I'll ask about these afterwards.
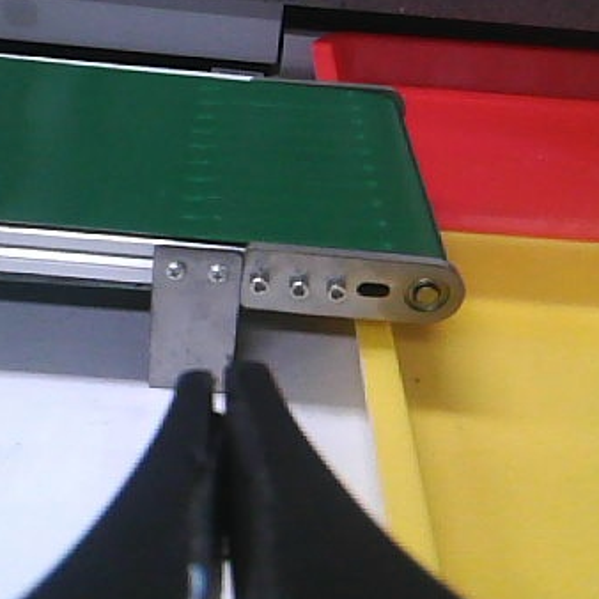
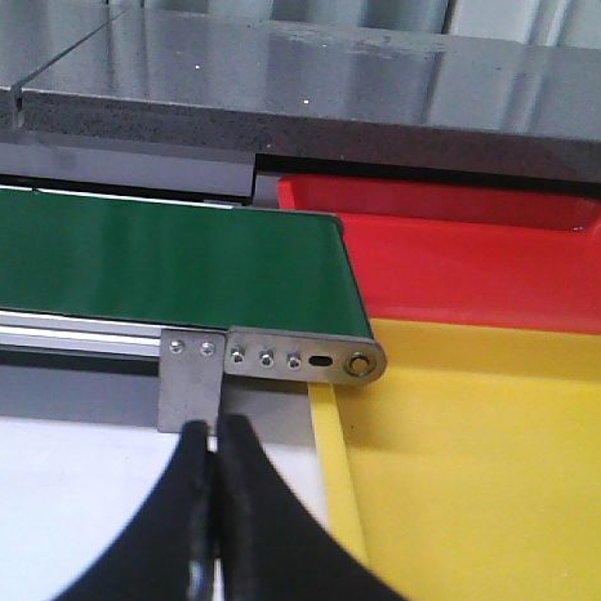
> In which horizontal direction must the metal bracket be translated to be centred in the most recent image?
Right.
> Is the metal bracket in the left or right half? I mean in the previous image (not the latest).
Left.
